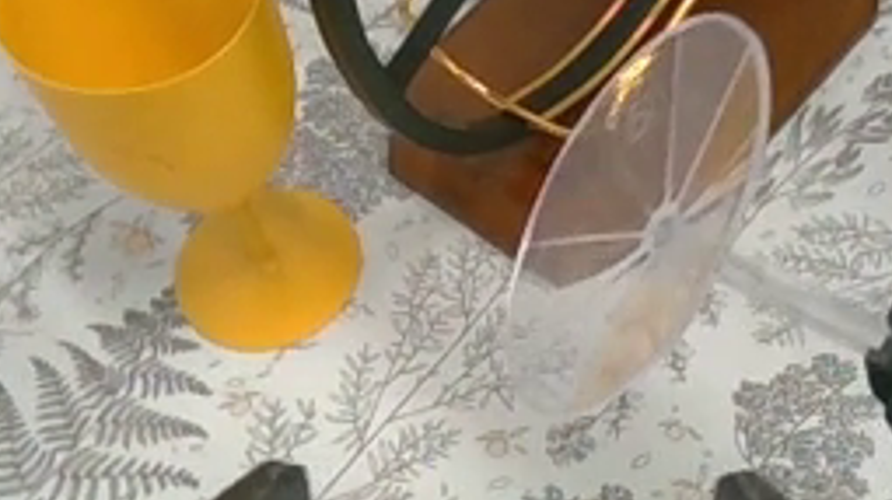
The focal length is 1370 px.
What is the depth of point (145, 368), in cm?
52.4
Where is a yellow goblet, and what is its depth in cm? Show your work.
Position in the image: (134, 5)
Endpoints: (104, 177), (289, 50)
Span in the image = √((289 - 104)² + (177 - 50)²) = 224 px
Physical span ≈ 6.9 cm
Depth = focal length × physical span / span in the image = 1370 × 6.9 / 224 = 42.2 cm
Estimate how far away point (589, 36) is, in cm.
54.1
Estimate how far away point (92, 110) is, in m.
0.385
